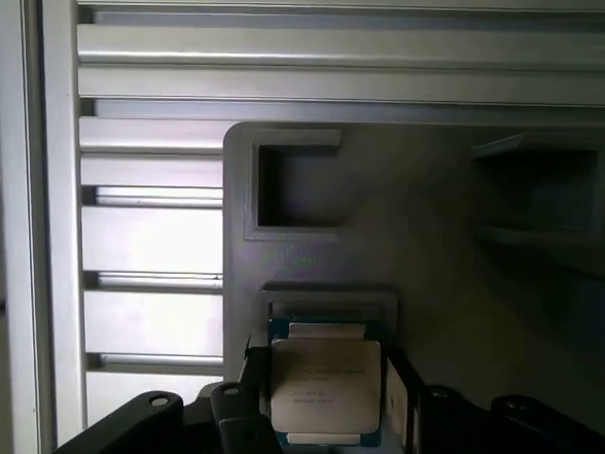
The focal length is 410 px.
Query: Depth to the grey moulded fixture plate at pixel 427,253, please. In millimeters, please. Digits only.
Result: 180
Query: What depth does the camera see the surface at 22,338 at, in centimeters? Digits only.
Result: 18.7
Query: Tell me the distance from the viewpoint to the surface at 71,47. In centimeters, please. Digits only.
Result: 17.9
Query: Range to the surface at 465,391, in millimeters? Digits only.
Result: 185
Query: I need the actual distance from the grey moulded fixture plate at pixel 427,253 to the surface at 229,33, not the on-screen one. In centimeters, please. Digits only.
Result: 13.0
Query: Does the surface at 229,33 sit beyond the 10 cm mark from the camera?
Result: Yes.
